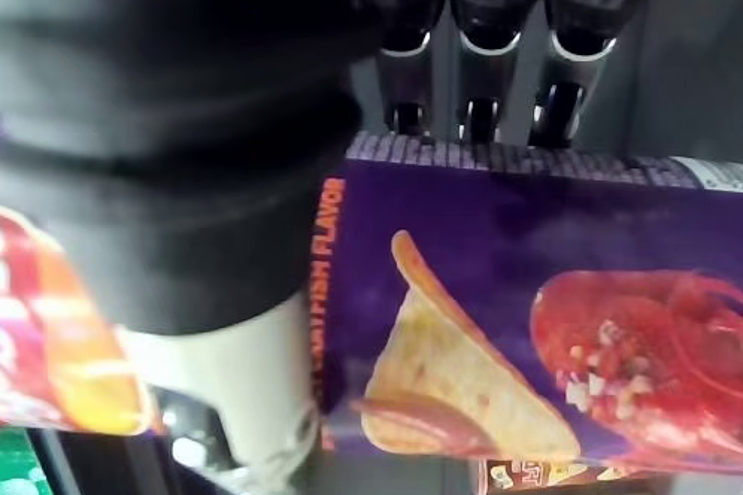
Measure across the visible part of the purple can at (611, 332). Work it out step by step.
True size ≈ 6.8 cm
Edge pixels: (603, 463), (622, 159)
Size in the image = √((622 − 603)² + (463 − 159)²) = 305 px
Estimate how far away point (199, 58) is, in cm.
4.5
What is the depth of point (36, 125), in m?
0.05
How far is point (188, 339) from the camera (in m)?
0.06
